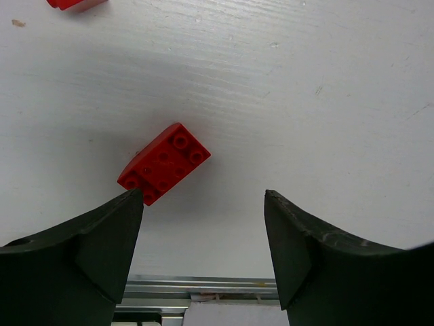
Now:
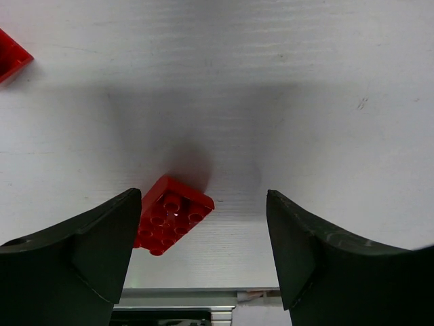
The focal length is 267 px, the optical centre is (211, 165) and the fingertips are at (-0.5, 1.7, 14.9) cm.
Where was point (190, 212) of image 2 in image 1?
[193, 152]
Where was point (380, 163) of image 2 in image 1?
[326, 143]
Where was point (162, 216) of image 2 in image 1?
[168, 152]
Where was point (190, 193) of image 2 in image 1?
[195, 137]
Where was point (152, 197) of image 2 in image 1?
[161, 138]
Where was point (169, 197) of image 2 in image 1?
[179, 134]
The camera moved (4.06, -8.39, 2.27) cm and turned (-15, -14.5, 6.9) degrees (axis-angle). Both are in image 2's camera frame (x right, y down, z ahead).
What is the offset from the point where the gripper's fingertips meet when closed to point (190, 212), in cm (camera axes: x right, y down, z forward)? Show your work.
Same point in image 1: (193, 152)
Lens distortion: small
Corrected for the turn = (193, 152) rotated by (15, 14.5, -6.9) degrees = (256, 77)
Parallax in y = 77 - 212 = -135 px
Pixels from centre = 77 - 165 = -88 px
Depth = (focal length * move down - pixels from centre * move ahead) / parallax = (267 * (-8.39) - (-88) * 2.27) / (-135) = (-2240.13 - (-199.76)) / (-135) = -2040.37 / (-135) = 15.1 cm
Right of the camera = (x - centre x) * depth / focal length = (190 - 211) * 15.1 / 267 = -1.2 cm
Down from the camera = (y - centre y) * depth / focal length = (212 - 165) * 15.1 / 267 = 2.7 cm
From the fingertips = (right, down, depth) - fingertips = (-1.2, 2.7, 15.1) - (-0.5, 1.7, 14.9) = (-0.7, 1.0, 0.2) cm
Is that point where the fingertips would close? yes
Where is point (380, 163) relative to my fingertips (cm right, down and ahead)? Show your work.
Same point in image 1: (326, 143)
Lens distortion: small
Corrected for the turn = (326, 143) rotated by (15, 14.5, -6.9) degrees = (422, 36)
Parallax in y = 36 - 163 = -127 px
Pixels from centre = 36 - 165 = -129 px
Depth = (focal length * move down - pixels from centre * move ahead) / parallax = (267 * (-8.39) - (-129) * 2.27) / (-127) = (-2240.13 - (-292.83)) / (-127) = -1947.3 / (-127) = 15.3 cm
Right of the camera = (x - centre x) * depth / focal length = (380 - 211) * 15.3 / 267 = 9.7 cm
Down from the camera = (y - centre y) * depth / focal length = (163 - 165) * 15.3 / 267 = -0.1 cm
From the fingertips = (right, down, depth) - fingertips = (9.7, -0.1, 15.3) - (-0.5, 1.7, 14.9) = (10.2, -1.8, 0.4) cm
Is that point where the fingertips would close? no
